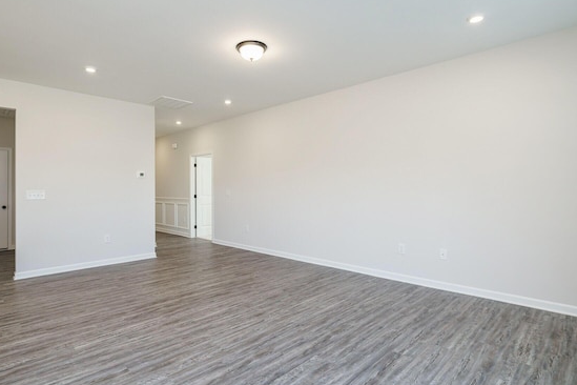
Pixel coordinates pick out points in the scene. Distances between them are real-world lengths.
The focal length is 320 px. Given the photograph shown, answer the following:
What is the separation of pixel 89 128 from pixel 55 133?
50 centimetres

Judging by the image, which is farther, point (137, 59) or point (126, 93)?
point (126, 93)

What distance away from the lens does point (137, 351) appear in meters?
2.47

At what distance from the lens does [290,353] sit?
8.16 feet

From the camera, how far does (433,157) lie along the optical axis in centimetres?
414

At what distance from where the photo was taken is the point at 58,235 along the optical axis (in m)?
4.78

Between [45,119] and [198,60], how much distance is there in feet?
9.07

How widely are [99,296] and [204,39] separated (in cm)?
323

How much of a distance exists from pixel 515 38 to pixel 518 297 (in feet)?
9.16

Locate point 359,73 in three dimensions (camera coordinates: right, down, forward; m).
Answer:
(0.98, -1.65, 4.36)

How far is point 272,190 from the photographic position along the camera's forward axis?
6.15m

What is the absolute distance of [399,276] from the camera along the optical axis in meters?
4.46

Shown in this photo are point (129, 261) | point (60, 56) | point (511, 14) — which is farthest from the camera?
point (129, 261)

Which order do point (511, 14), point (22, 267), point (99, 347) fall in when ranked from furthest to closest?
point (22, 267)
point (511, 14)
point (99, 347)

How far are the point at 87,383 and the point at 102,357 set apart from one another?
0.34 metres

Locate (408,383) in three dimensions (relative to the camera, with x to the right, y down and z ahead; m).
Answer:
(0.79, 1.26, 2.16)

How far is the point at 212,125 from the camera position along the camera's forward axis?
7.35m

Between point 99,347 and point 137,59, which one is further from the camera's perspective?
point 137,59

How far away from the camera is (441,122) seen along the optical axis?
13.3 ft

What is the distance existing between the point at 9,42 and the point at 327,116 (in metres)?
4.18

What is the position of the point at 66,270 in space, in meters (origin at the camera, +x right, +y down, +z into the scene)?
(-3.49, 1.23, 4.85)

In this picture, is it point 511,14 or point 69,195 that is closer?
point 511,14

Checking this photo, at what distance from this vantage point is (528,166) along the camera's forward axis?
350 cm
